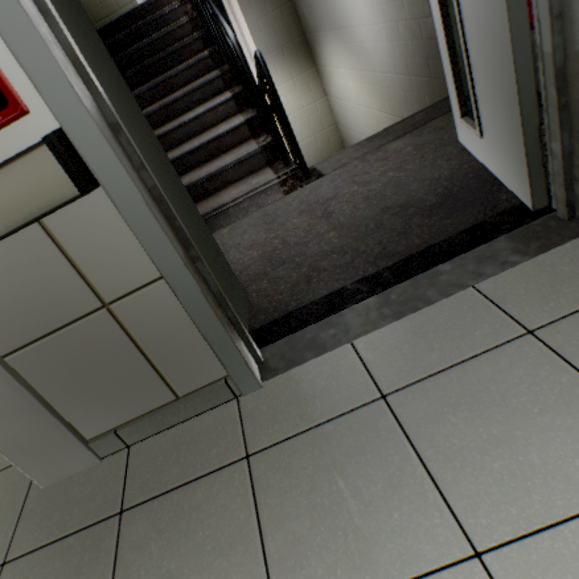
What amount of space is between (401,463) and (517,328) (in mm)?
600

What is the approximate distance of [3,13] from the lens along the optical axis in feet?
3.00

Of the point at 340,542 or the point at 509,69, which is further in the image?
the point at 509,69

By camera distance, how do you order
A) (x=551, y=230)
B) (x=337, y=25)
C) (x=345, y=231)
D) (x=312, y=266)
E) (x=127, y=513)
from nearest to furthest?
(x=127, y=513)
(x=551, y=230)
(x=312, y=266)
(x=345, y=231)
(x=337, y=25)

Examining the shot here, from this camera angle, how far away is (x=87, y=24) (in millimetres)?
1405

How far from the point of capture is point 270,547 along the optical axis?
1.20 meters

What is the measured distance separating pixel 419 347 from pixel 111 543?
1.25 metres

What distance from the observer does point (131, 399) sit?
63.2 inches

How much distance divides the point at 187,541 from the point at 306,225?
5.98 ft

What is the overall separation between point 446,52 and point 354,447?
2.01 metres

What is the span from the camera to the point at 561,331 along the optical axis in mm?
1418

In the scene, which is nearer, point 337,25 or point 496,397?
point 496,397

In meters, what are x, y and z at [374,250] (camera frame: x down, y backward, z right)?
(-0.19, -2.14, 0.40)

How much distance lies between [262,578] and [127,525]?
550mm

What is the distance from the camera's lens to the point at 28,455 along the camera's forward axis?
62.6 inches

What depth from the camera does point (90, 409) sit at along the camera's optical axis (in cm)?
158

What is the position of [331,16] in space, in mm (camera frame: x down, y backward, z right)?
(-3420, -5286, 490)

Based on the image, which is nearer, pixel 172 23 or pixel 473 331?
pixel 473 331

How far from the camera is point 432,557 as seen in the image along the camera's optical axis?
106 centimetres

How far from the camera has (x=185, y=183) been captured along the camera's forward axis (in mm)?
3199

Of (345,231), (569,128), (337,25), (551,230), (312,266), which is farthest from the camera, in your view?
(337,25)

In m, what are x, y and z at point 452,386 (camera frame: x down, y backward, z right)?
(0.30, -1.40, 0.49)

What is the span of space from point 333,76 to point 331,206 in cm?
449
